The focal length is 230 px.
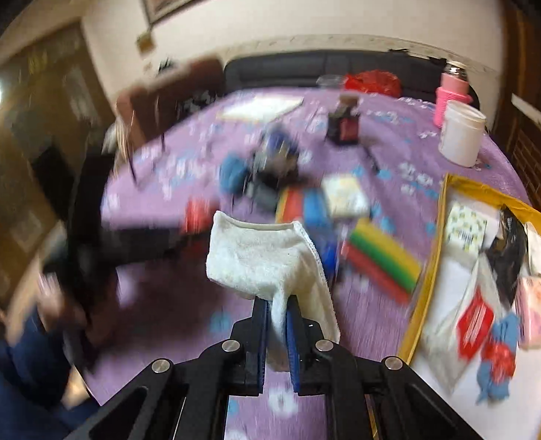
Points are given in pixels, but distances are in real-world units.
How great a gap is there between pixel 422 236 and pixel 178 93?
170.8cm

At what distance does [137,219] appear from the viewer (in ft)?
1.067

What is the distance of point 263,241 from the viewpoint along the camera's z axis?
0.541ft

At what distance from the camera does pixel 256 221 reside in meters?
0.275

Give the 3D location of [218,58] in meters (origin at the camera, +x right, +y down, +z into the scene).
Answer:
(-0.453, -1.458, 1.621)

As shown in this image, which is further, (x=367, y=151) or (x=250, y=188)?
(x=367, y=151)

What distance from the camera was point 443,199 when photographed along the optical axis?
0.650ft

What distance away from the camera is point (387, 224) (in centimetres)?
23.8

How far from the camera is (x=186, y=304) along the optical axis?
0.208m

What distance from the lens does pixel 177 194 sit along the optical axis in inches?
13.82

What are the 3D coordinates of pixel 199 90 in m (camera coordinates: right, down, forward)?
(-0.551, -1.025, 1.519)

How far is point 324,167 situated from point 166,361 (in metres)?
0.320

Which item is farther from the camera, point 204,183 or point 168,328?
point 204,183

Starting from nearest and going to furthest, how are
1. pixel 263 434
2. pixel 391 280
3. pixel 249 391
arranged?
pixel 249 391, pixel 263 434, pixel 391 280

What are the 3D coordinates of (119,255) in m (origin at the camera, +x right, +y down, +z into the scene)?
(-0.109, 0.023, 0.136)

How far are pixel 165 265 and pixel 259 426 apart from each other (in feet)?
0.662

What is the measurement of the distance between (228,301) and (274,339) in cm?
10.7

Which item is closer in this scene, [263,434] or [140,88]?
[263,434]

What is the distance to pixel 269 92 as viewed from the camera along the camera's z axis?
70.7 centimetres

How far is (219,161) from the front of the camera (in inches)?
15.77

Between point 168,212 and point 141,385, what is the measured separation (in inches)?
11.89

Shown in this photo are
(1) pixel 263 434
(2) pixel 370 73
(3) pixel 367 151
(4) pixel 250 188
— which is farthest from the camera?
(2) pixel 370 73

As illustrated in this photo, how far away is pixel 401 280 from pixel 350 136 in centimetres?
26.4
